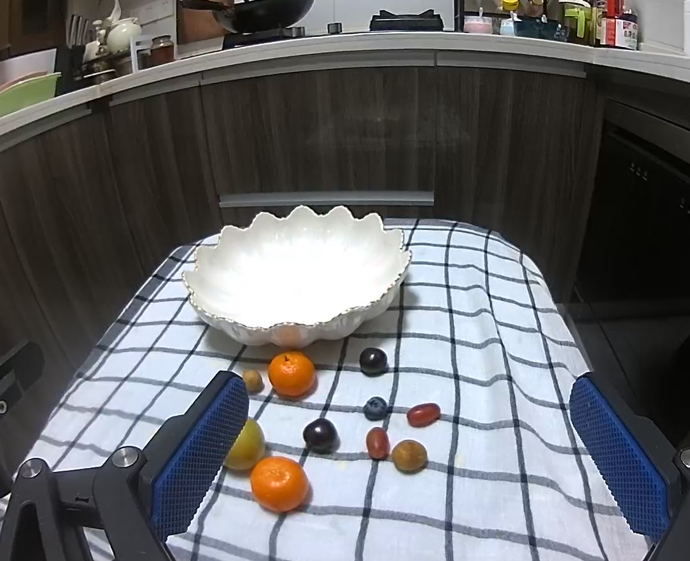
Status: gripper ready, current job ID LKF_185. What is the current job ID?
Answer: LKF_185
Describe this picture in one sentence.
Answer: A gripper reaches over a table with a checked cloth in a kitchen, where assorted small fruits lie in front of an empty white scalloped bowl.
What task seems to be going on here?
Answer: The gripper seems to be about to pick up fruit and put it in the bowl.
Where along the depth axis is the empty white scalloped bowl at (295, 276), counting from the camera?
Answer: 0.562 metres.
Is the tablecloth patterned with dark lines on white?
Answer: Yes, it has a pattern of dark crossing lines on white.
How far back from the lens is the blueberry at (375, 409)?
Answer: 0.338 metres.
